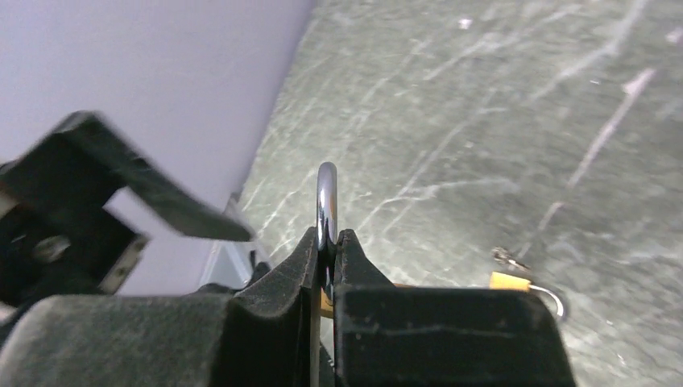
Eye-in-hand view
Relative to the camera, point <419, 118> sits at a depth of 0.405 m.
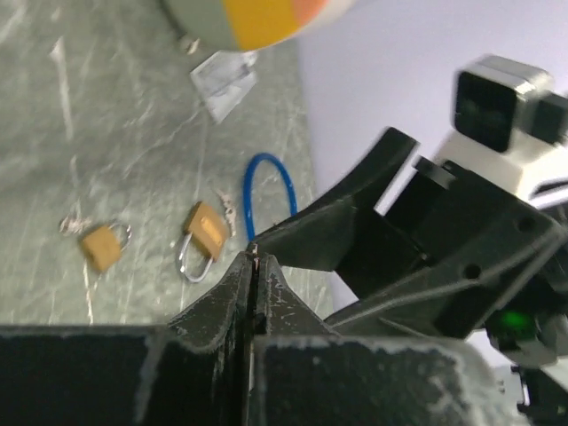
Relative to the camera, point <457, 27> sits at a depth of 0.802 m.
